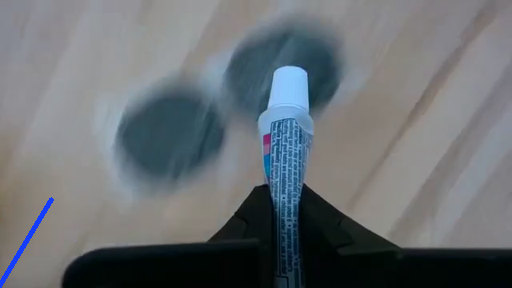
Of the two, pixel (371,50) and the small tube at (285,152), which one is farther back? pixel (371,50)
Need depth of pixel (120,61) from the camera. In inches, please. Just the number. 8.4
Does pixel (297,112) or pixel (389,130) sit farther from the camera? pixel (389,130)
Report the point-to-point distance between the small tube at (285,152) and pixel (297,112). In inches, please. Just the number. 0.8
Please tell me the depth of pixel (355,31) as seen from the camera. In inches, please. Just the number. 8.3
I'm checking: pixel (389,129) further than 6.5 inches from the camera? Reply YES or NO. YES.
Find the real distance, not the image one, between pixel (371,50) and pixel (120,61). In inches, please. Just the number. 8.2
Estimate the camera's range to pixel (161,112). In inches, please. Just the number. 8.6
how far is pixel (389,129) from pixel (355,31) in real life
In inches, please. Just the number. 3.4
